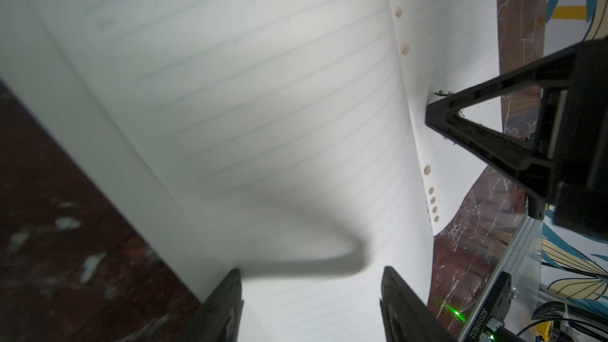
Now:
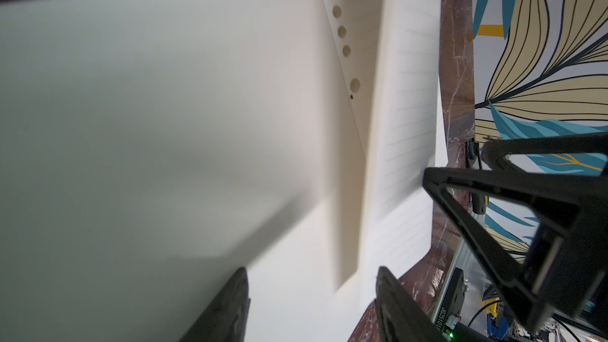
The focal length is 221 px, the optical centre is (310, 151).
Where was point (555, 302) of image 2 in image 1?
moved
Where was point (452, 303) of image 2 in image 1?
[495, 307]
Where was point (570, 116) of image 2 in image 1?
out of view
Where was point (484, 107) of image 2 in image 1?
hidden
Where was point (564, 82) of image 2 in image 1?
out of view
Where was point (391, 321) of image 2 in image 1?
on the gripper
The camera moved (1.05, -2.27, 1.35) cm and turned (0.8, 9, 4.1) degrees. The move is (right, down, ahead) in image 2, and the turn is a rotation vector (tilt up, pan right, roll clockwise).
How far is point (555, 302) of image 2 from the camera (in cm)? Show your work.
Match in image 1: it moved, so can't triangulate
Depth ~ 8.6 cm
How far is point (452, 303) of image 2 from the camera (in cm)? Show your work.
Match in image 1: (495, 307)
Lens distortion: small, but non-square pixels can throw off triangulation
Depth ~ 33.1 cm
